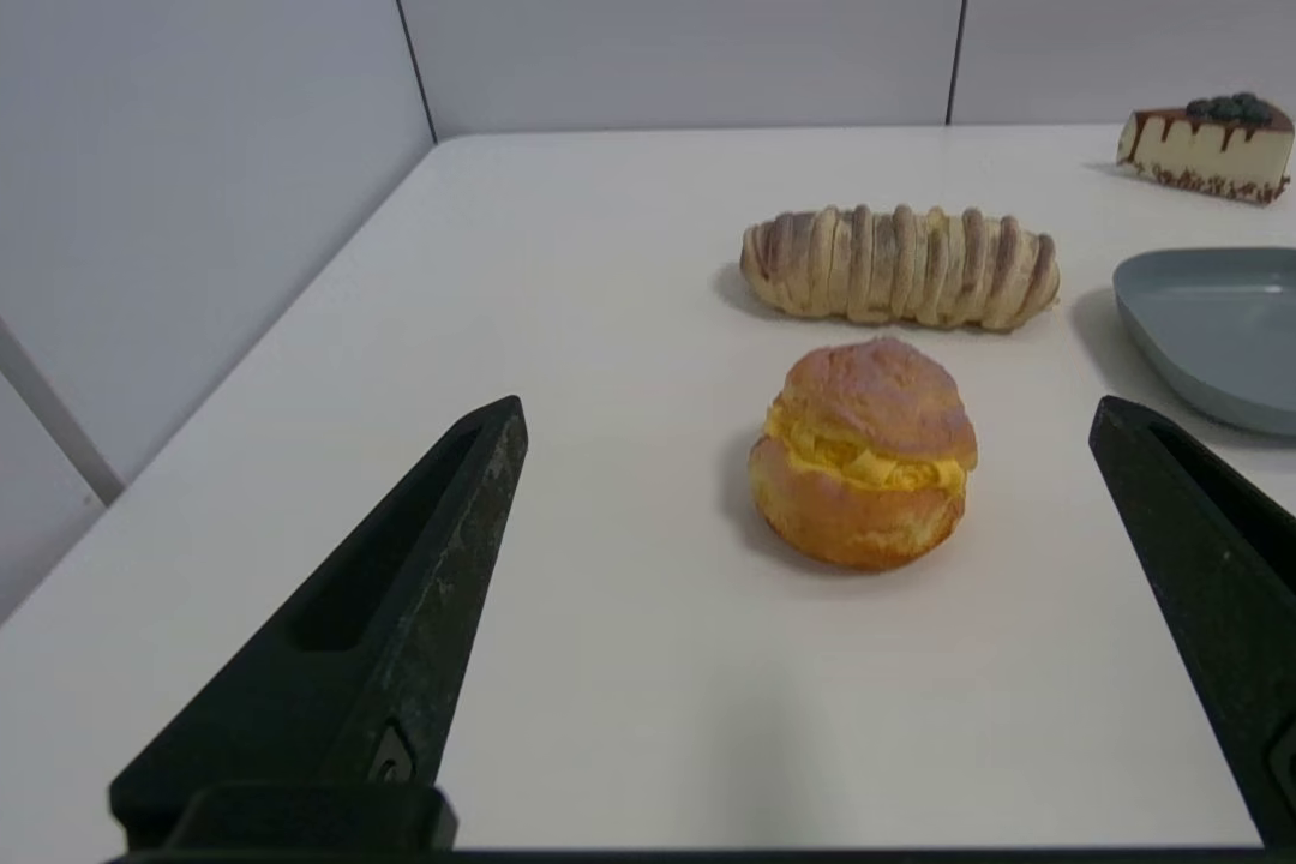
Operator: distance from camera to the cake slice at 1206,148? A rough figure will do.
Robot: About 47 cm.
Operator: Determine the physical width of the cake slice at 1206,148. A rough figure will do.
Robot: It's about 5 cm across.
